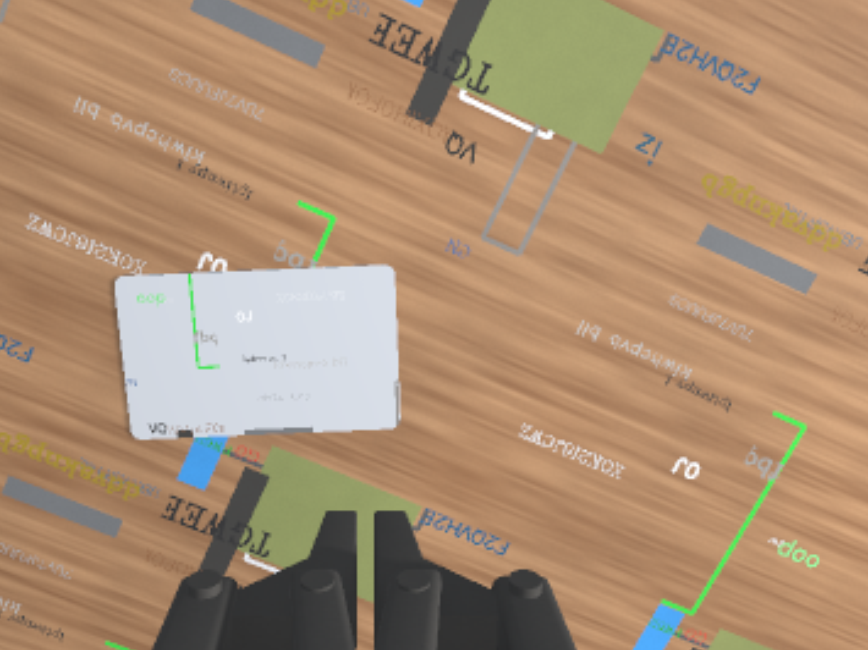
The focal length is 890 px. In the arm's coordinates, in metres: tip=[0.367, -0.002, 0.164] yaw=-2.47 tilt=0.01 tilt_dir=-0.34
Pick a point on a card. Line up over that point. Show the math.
Card: at (260, 350)
Going straight down, the gripper lands at: (369, 325)
Error right in the picture ≈ -0.034 m
Error up in the picture ≈ -0.009 m
Picture right, in the arm's axes = (cos(yaw), sin(yaw)) = (cos(-2.47), sin(-2.47)) = (-0.783, -0.622)
Picture up, in the arm's axes = (-sin(yaw), cos(yaw)) = (0.622, -0.783)
Move = error right × picture right + error up × picture up = -0.034 × (-0.783, -0.622) + (-0.009) × (0.622, -0.783) = (0.021, 0.028) m
Goal = tip + move = (0.367, -0.002) + (0.021, 0.028) = (0.388, 0.026) m
Length of the move = √(0.021² + 0.028²) = 0.035 m
Lined up before the move (within 0.02 m)? 0.035 ≥ 0.02, so no
